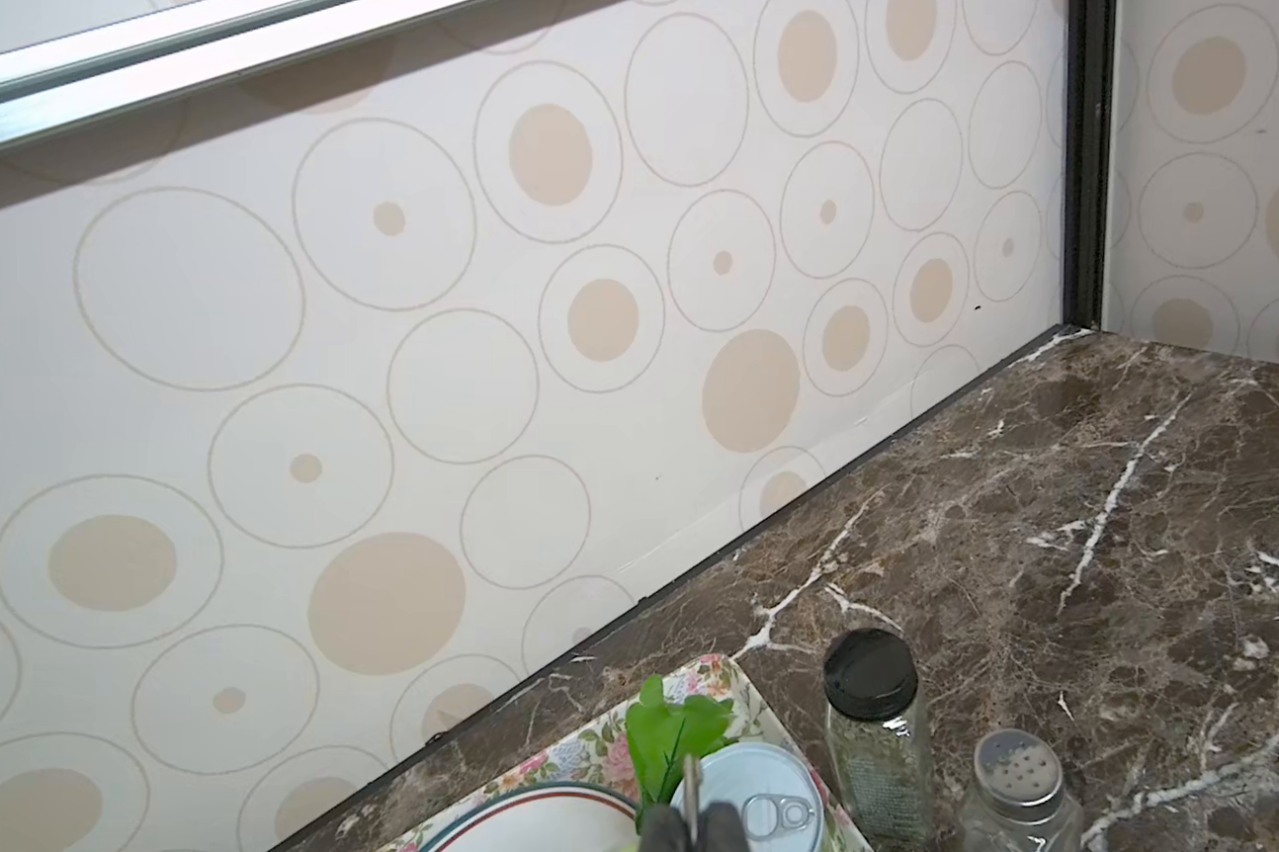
Query: Dragging the jar seen at column 873, row 735 to the right in the image: away from the centre or toward the centre?
Result: away from the centre
Query: If the image centre were the origin and the x-axis pointed left, would the shaker seen at column 1021, row 827's x value be negative or positive?
Result: negative
Query: The jar seen at column 873, row 735 sits toward which compass direction, east or west, if this photo was taken with the camera level and looking south?
Result: west
